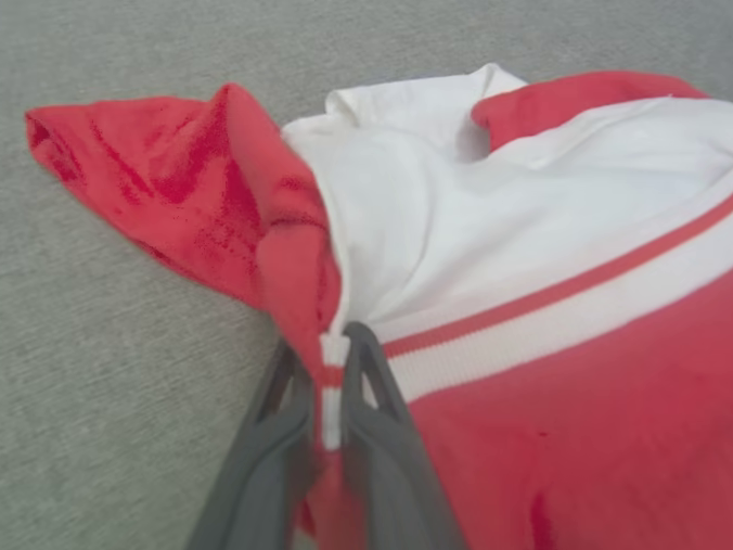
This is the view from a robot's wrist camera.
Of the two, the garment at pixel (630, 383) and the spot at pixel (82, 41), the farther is the spot at pixel (82, 41).
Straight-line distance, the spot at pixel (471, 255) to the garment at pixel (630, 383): 0.04 m.
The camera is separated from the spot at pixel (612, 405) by 0.11 m.
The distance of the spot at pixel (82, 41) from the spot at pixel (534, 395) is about 0.22 m.
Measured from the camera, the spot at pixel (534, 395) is 0.11 m away.
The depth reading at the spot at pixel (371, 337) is 0.10 m.
